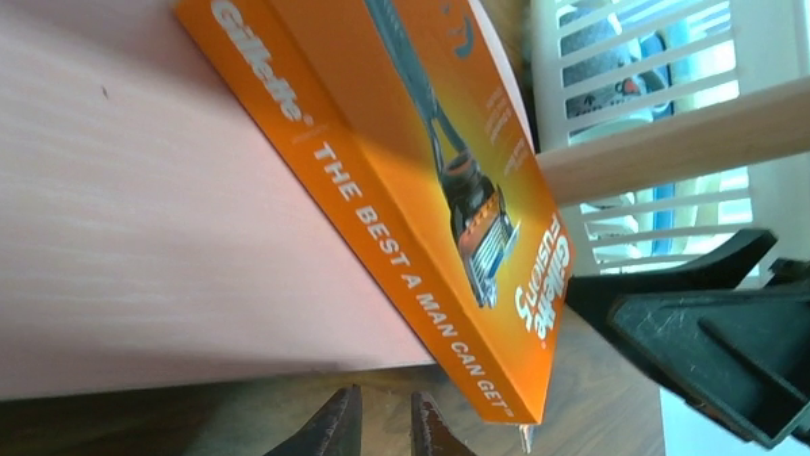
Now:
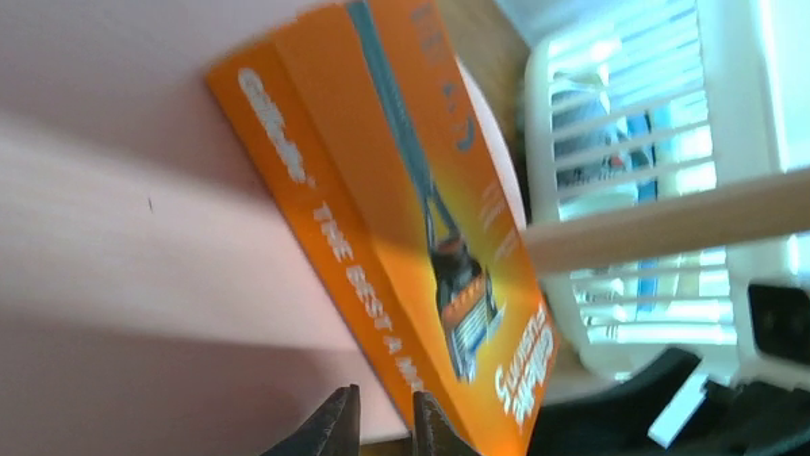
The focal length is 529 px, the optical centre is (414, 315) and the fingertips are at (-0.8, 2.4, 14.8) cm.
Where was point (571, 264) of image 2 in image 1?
[583, 190]
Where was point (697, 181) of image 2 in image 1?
[717, 98]
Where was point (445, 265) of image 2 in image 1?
[457, 190]
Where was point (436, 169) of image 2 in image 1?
[436, 83]
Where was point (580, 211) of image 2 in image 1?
[592, 138]
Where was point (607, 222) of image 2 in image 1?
[620, 144]
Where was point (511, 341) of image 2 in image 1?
[528, 259]
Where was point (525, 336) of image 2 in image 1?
[541, 250]
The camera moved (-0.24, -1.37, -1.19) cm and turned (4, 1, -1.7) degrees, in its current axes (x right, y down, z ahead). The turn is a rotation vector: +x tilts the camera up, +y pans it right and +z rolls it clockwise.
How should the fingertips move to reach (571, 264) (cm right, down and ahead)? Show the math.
Match in image 1: (583, 190)
Lens distortion: small
With the camera's turn undone = (583, 190) rotated by (-4, -1, 1.7) degrees = (574, 234)
Disparity in y = 234 - 264 = -30 px
Pixels from centre = 234 - 315 = -81 px
Depth = (focal length · move down - pixels from centre · move ahead) / disparity = (529 · (-1.37) - (-81) · (-1.19)) / (-30) = (-724.73 - 96.39) / (-30) = -821.12 / (-30) = 27.4 cm
Right of the camera = (x - centre x) · depth / focal length = (571 - 414) · 27.4 / 529 = 8.1 cm
Down from the camera = (y - centre y) · depth / focal length = (264 - 315) · 27.4 / 529 = -2.6 cm
From the fingertips = (right, down, depth) - fingertips = (8.1, -2.6, 27.4) - (-0.8, 2.4, 14.8) = (8.9, -5.0, 12.6) cm
Would closing now pinch that exact spot? no
